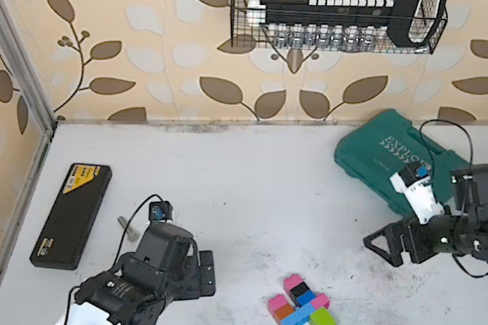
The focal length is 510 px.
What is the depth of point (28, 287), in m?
0.98
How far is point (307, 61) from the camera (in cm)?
112.4
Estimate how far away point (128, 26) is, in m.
1.06
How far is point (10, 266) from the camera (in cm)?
100.6
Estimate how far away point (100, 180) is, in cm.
109.7
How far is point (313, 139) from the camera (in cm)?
121.3
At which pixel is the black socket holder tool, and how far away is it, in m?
(411, 13), 0.849 m
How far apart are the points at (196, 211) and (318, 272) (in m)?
0.42
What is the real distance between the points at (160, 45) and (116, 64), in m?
0.12
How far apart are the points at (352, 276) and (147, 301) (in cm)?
49.0
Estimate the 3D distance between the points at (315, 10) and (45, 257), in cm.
67.8
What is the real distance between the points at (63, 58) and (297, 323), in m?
0.75
